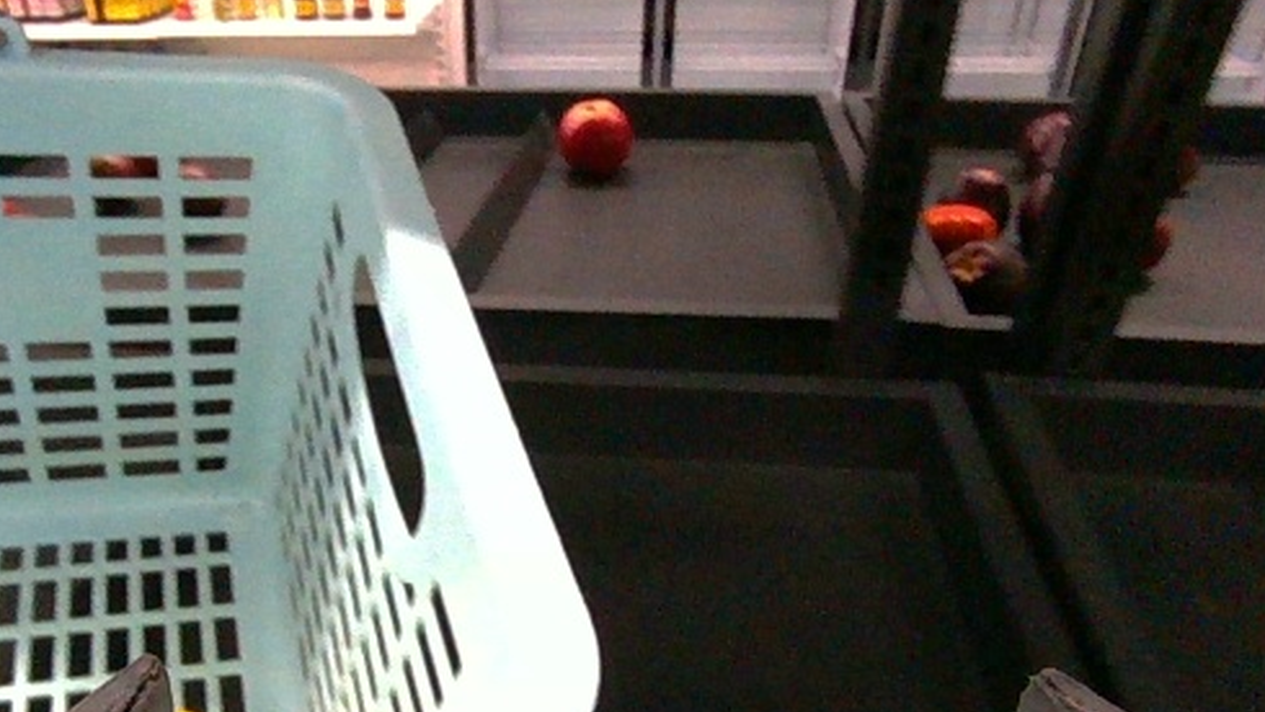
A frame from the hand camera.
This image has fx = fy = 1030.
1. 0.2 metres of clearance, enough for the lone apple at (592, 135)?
yes
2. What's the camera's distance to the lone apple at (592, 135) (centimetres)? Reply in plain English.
Along the camera's viewing axis, the lone apple at (592, 135) is 126.7 centimetres out.
